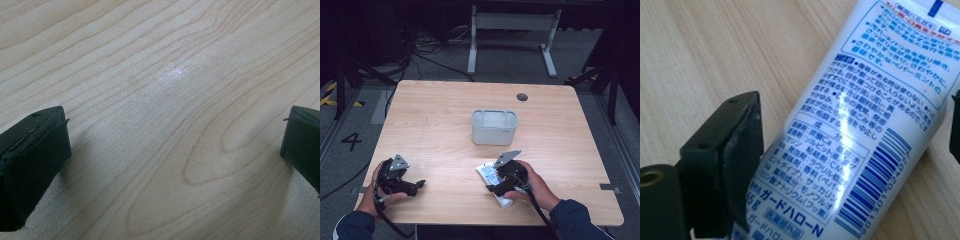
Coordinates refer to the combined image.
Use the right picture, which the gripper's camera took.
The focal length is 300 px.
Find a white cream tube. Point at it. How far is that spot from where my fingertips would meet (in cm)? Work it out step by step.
Where the fingertips would meet: pixel (856, 111), depth: about 11.2 cm
White cream tube: pixel (870, 130), depth: about 9.3 cm
Forward = object depth - fingertip depth = 9.3 - 11.2 = -1.9 cm
Right of the fingertips: about 0.3 cm
Down from the fingertips: about 0.4 cm
Distance = sqrt(forward^2 + right^2 + down^2) = sqrt((-1.9)^2 + 0.3^2 + 0.4^2) = 2.0 cm
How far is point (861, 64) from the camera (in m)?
0.10
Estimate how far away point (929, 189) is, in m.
0.11
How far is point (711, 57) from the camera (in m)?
0.13
